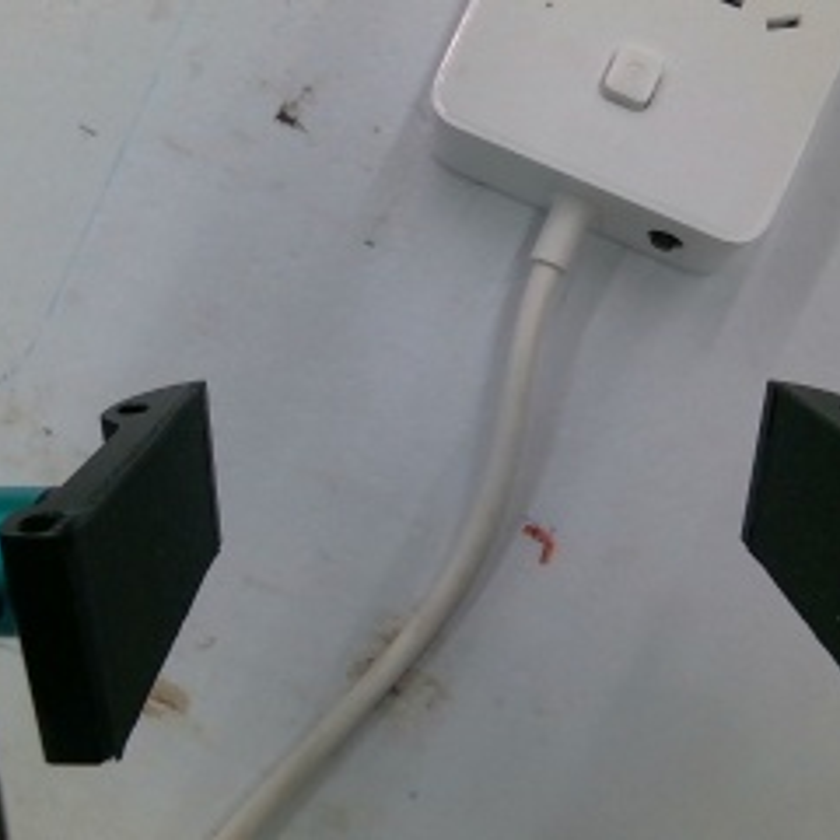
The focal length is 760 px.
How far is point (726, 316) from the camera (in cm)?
20.3
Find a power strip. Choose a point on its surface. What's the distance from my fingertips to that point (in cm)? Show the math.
Where the fingertips would meet: pixel (481, 470), depth ~ 11.4 cm
Power strip: pixel (631, 103), depth ~ 17.7 cm
Forward = object depth - fingertip depth = 17.7 - 11.4 = 6.3 cm
Right of the fingertips ~ 4.1 cm
Down from the fingertips ~ -8.2 cm
Total distance = sqrt(forward**2 + right**2 + down**2) = sqrt(6.3**2 + 4.1**2 + (-8.2)**2) = 11.1 cm
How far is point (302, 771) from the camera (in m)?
0.205
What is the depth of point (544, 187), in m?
0.191
